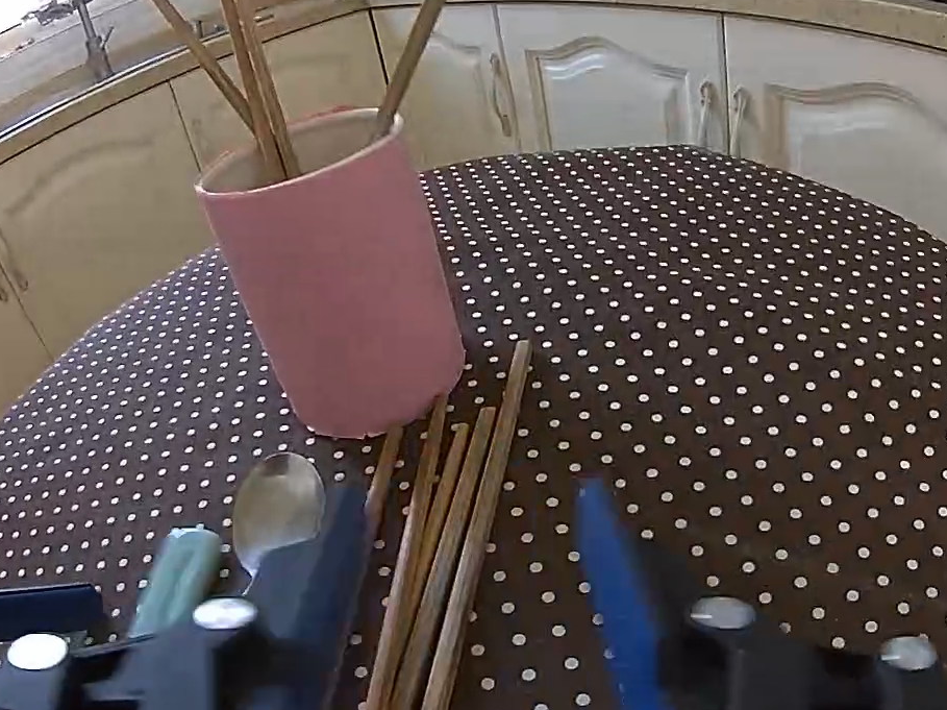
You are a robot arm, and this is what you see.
1. For a robot that picked up the pink cup, which way would it carry it to reach the dotted brown cloth @ 814,399, left or right in the frame?
Options: right | left
right
2. Given a maximum jaw aperture of 7 inches, is the pink cup narrow enough to be grasped between the jaws?
Options: Yes | No
Yes
3. In the displayed image, does the pink cup lie down or up relative to the dotted brown cloth @ 814,399?
Options: down | up
up
